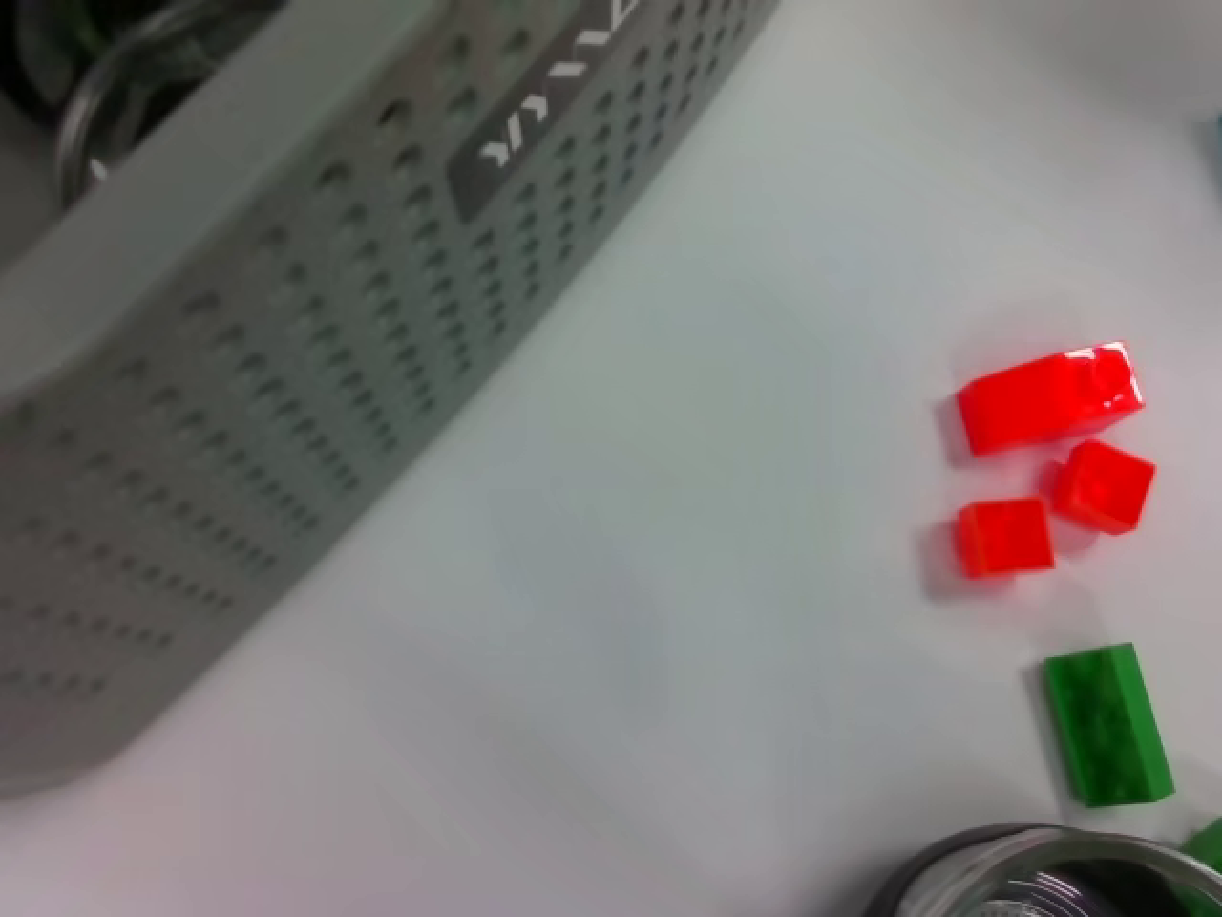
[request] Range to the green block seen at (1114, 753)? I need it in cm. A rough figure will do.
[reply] 24 cm
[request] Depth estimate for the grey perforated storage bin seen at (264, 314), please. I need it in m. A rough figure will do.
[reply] 0.14 m
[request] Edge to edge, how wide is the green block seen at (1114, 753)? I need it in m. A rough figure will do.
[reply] 0.02 m
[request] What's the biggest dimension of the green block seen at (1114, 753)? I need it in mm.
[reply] 31 mm
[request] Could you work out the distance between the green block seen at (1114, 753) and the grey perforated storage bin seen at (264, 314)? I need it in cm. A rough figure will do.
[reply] 19 cm
